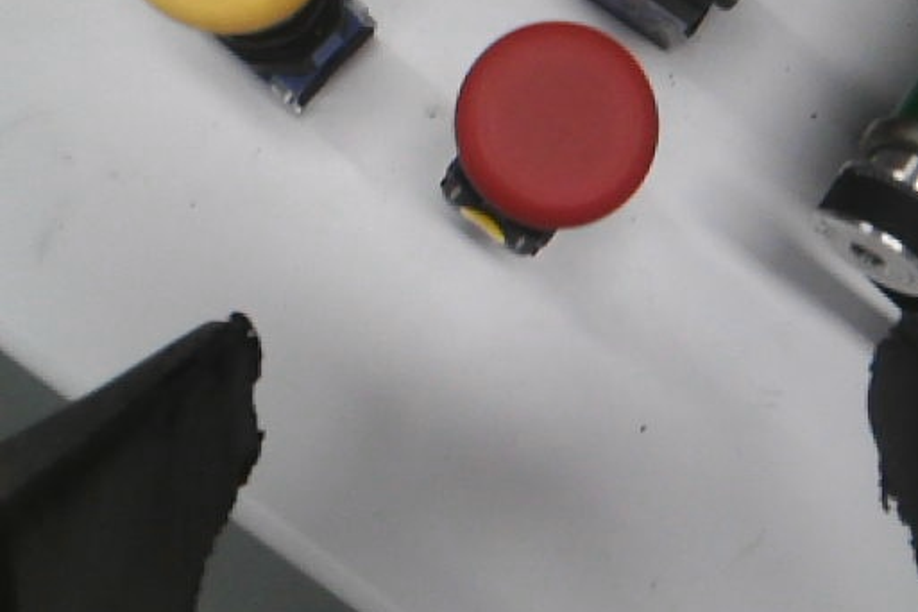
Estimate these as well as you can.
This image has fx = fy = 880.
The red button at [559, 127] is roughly 3.8 cm across.
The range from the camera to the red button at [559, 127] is 16.1 cm.
